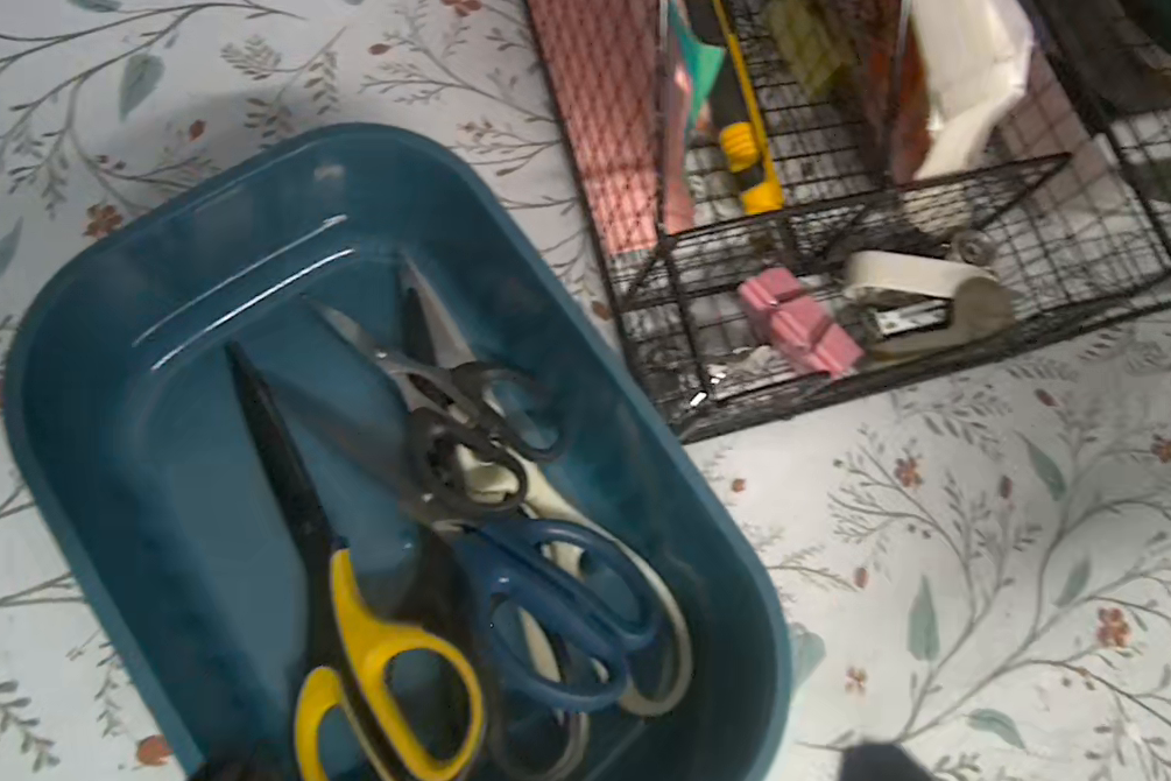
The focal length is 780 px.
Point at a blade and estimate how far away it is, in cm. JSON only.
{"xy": [270, 437], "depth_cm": 29.5}
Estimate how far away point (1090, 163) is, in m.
0.316
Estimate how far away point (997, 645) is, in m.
0.324
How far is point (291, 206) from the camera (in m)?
0.294
